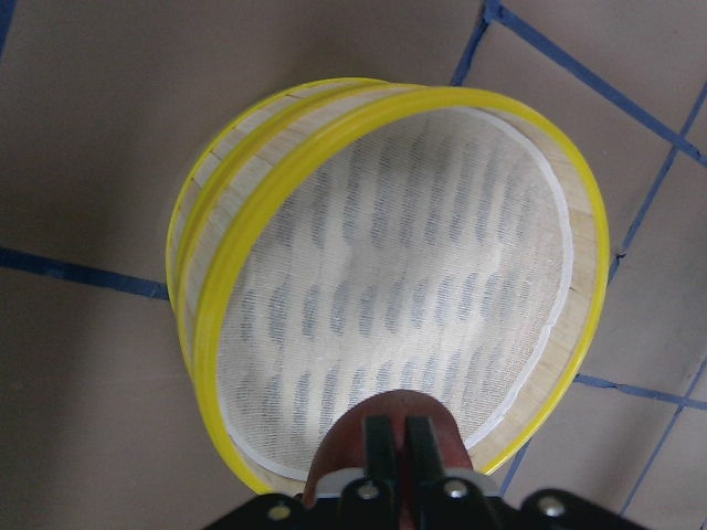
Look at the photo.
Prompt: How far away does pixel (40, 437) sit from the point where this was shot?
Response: 0.305 meters

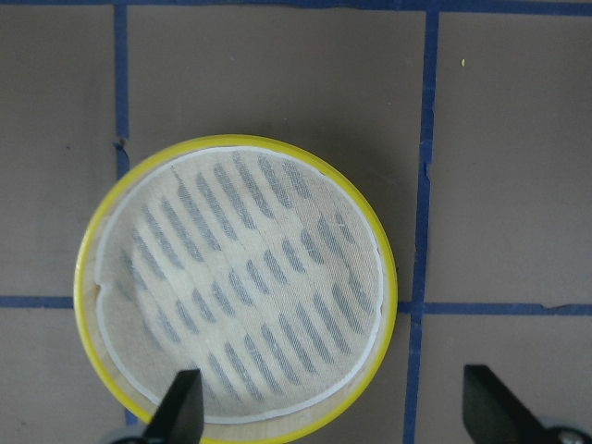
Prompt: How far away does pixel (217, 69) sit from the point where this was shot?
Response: 0.330 meters

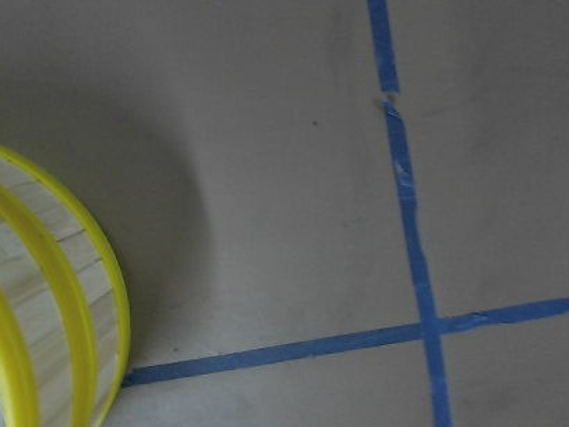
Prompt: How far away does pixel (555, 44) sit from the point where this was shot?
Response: 0.329 meters

